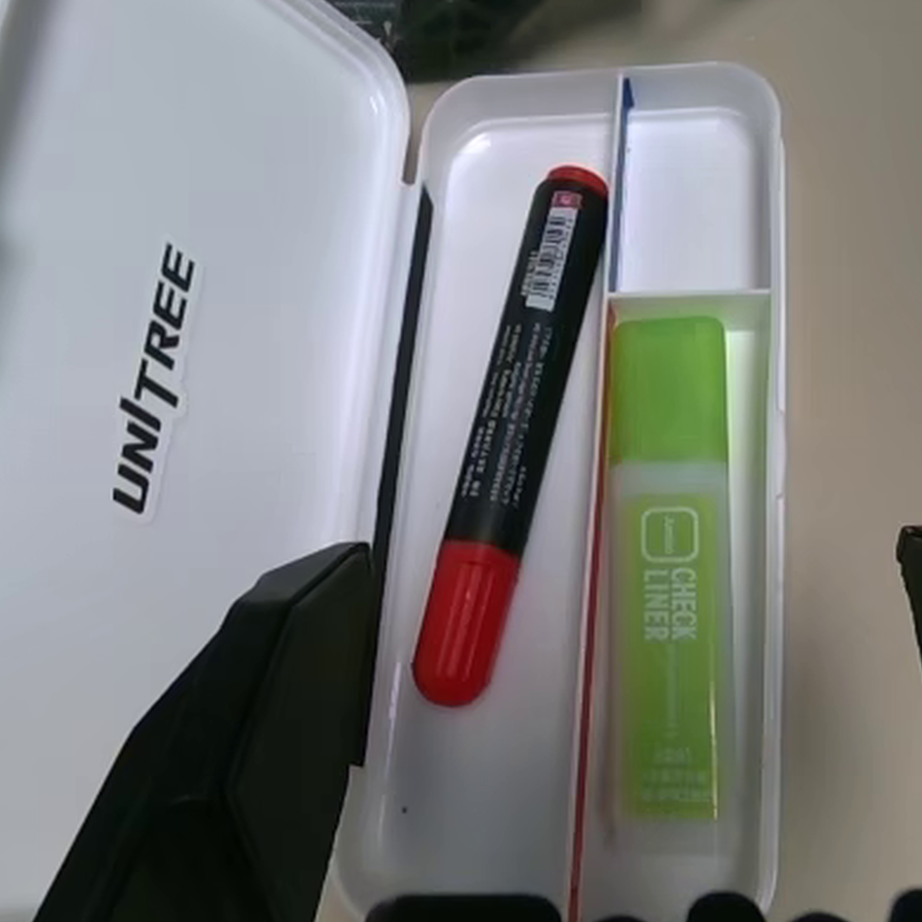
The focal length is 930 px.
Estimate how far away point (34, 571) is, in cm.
15.5
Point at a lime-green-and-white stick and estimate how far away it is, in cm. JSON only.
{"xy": [670, 578], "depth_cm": 19.0}
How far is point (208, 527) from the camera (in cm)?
18.0
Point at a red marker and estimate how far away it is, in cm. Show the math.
Position in the image: (512, 439)
Endpoints: (441, 706), (580, 170)
Span in the image = sqrt((580 - 441)**2 + (706 - 170)**2) = 554 px
True span ~ 12.6 cm
Distance from the camera = focal length * true span / span in the image = 930 * 12.6 / 554 = 21.2 cm
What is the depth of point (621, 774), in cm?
18.3
